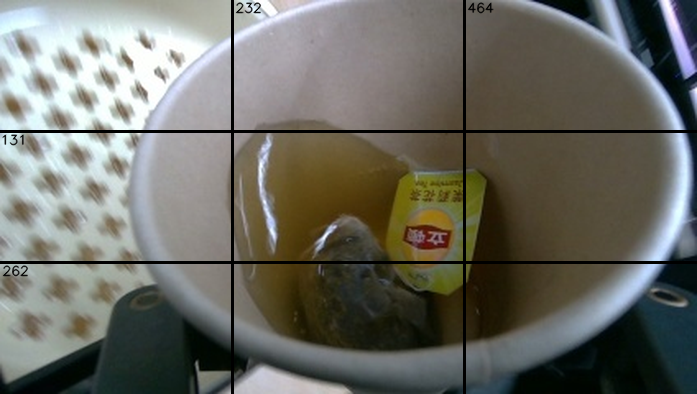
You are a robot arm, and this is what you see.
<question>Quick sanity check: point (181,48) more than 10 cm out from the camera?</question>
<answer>Yes</answer>
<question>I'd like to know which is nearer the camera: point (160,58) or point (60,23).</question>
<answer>point (60,23)</answer>
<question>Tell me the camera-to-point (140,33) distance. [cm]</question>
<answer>23.3</answer>
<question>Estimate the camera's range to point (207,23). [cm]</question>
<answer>26.7</answer>
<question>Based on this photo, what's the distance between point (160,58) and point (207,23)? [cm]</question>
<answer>5.1</answer>
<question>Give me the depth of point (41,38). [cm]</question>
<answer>19.7</answer>
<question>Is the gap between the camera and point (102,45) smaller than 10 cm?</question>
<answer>No</answer>
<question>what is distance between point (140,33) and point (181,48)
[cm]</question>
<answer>2.6</answer>
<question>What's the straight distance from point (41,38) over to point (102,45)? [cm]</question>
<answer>2.8</answer>
